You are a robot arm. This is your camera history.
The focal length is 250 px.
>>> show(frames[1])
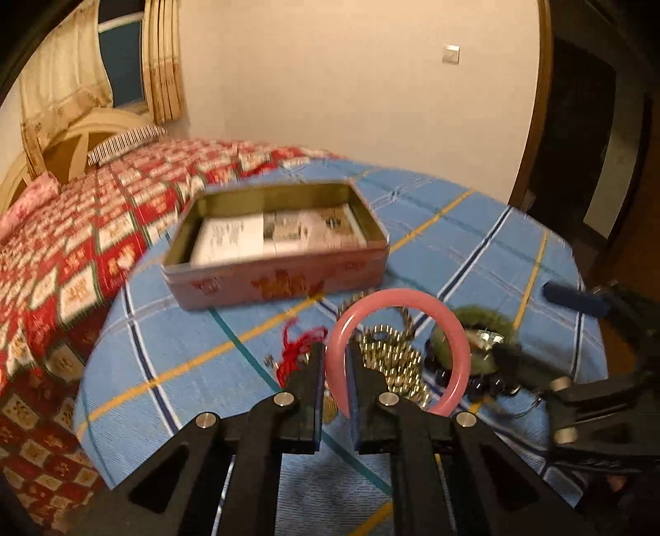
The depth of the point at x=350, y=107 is 1219 millimeters.
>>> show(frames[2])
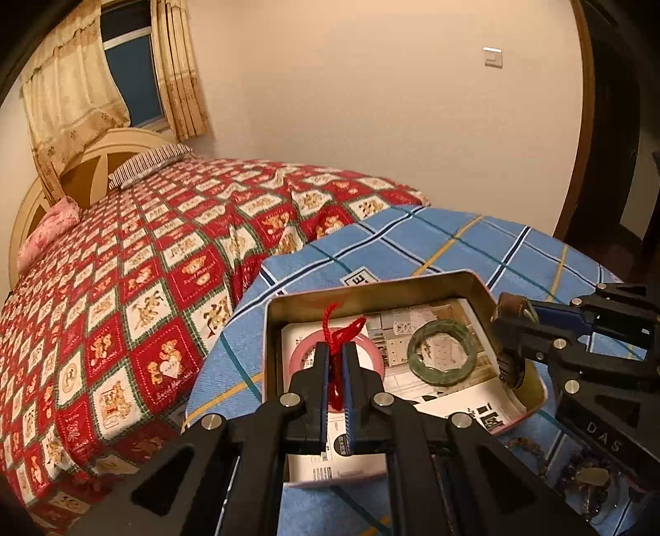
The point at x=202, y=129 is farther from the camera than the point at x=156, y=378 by 1328 millimeters.
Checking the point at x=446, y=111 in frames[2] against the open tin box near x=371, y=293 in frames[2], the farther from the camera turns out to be the point at x=446, y=111 in frames[2].
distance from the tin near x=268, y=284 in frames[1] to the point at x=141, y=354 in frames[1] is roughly 126 millimeters
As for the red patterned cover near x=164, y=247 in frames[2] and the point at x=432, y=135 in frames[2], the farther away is the point at x=432, y=135 in frames[2].
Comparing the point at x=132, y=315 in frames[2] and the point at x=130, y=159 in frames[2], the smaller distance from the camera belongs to the point at x=132, y=315 in frames[2].
